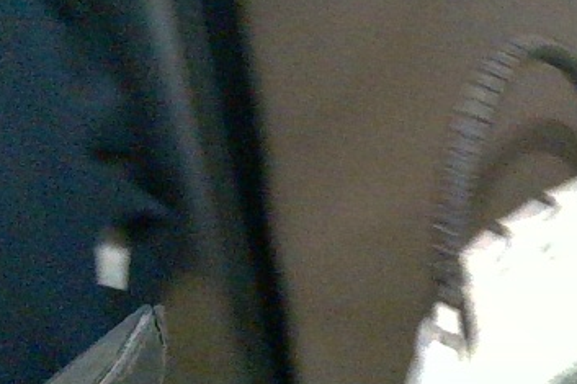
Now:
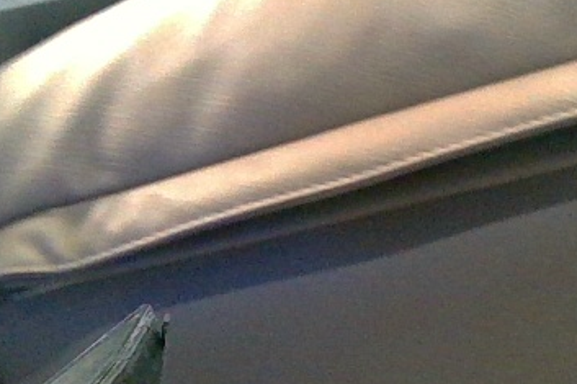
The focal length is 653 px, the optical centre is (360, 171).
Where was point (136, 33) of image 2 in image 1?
out of view
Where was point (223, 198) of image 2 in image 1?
out of view
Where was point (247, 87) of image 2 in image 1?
out of view
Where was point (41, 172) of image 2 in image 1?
out of view
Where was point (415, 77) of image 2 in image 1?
out of view
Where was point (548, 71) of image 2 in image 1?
out of view
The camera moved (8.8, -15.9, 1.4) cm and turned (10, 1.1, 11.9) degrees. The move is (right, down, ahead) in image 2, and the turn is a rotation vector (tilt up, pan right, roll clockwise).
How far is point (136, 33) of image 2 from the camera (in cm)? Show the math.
Same point in image 1: out of view, so can't triangulate
Depth ~ 28.2 cm
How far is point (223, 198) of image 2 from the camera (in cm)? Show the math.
Same point in image 1: out of view, so can't triangulate
Depth ~ 26.2 cm
